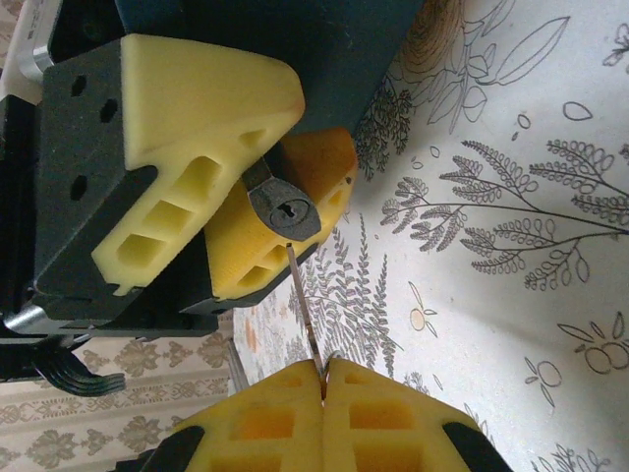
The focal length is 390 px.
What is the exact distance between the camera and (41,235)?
84mm

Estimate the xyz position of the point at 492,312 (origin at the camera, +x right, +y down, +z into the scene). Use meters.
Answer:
(0.047, 0.021, 0.103)

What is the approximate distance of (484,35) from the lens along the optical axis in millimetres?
103

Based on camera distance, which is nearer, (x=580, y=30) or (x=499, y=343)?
(x=580, y=30)

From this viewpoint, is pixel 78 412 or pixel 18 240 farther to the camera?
pixel 78 412

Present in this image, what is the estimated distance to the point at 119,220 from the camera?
0.080 m

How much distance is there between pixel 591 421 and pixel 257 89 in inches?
3.89

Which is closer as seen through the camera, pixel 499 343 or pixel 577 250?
pixel 577 250

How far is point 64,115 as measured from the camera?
0.086m

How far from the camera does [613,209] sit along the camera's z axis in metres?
0.073

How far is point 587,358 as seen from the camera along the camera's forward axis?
0.078m

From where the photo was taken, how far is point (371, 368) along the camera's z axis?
171mm

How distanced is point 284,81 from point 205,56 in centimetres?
1.8

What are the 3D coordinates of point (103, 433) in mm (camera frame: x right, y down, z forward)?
(-371, 342, 658)

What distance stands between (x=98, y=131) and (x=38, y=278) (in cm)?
3.4

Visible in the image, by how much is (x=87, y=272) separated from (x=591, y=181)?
110 mm

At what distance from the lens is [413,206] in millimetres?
137

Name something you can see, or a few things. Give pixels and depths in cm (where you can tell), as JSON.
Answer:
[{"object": "padlock", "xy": [266, 202], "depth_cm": 9.7}, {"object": "key", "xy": [303, 305]}]
